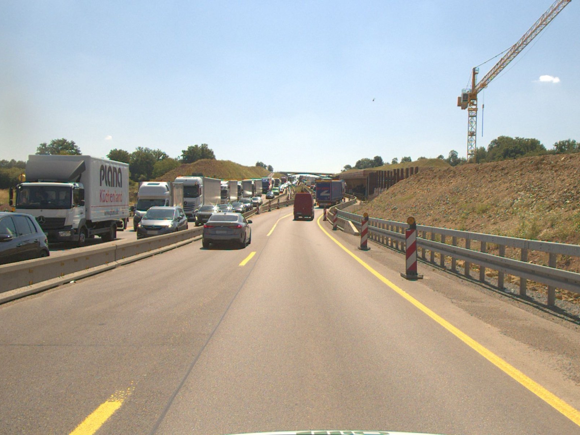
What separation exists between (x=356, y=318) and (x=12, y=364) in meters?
4.69

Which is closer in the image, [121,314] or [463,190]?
[121,314]

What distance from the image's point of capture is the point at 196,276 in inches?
567

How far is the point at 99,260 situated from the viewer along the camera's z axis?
14787 mm

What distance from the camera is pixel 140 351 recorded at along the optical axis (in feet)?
21.9

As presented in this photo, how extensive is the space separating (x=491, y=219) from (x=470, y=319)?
21931 mm

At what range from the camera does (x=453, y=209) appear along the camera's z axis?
38044 millimetres

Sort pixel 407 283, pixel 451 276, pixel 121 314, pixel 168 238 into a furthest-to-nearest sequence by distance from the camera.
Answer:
1. pixel 168 238
2. pixel 451 276
3. pixel 407 283
4. pixel 121 314

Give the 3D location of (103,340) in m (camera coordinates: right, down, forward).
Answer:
(-2.27, 1.43, 7.23)

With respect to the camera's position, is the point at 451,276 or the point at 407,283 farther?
the point at 451,276

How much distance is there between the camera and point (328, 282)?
44.3ft

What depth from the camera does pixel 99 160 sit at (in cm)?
2598

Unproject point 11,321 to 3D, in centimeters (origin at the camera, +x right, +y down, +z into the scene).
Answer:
(-397, 141, 850)

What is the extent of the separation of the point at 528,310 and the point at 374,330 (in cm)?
358

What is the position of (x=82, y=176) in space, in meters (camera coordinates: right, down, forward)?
(-8.73, -1.64, 24.94)

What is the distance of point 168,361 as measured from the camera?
6213 mm

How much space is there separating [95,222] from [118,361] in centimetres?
2040

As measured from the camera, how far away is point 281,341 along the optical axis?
23.6 ft

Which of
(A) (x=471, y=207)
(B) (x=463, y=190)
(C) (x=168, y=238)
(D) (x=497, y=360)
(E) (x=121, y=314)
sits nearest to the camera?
(D) (x=497, y=360)

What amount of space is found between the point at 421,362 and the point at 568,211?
64.0 feet

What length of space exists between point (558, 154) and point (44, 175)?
91.0ft

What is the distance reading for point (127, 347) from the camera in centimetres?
677

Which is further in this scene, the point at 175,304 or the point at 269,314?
the point at 175,304
